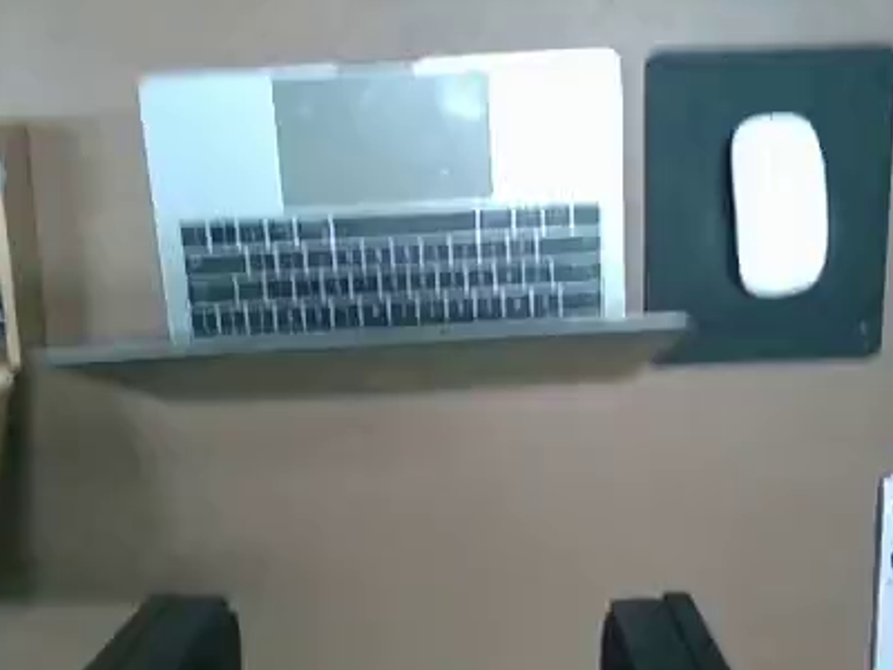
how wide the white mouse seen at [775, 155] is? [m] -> 0.059 m
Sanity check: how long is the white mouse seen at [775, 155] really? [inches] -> 4.6 in
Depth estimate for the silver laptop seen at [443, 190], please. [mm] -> 561 mm
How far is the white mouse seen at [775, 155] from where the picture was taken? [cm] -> 54.3 cm
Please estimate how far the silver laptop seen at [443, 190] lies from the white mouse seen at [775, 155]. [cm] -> 21.2 cm
